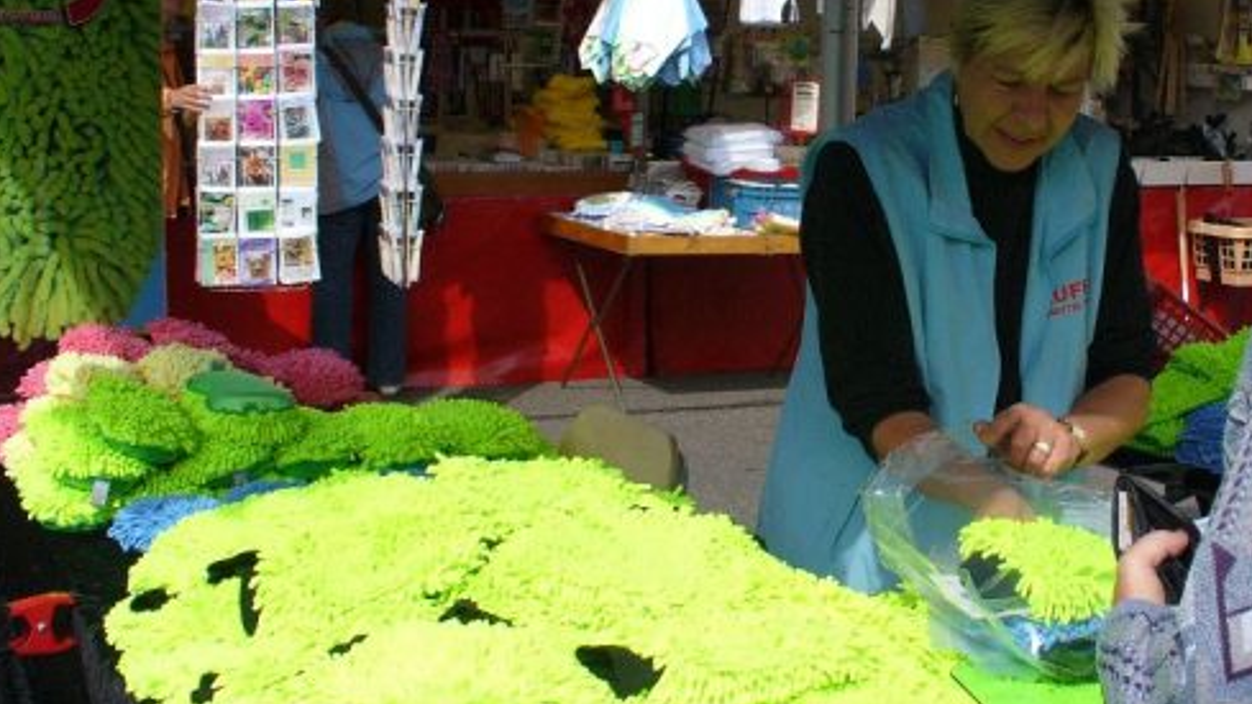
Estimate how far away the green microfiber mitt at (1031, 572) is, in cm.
202.3
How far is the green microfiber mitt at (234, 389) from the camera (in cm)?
278.9
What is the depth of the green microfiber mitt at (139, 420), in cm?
258.6
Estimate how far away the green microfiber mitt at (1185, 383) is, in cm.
327.5
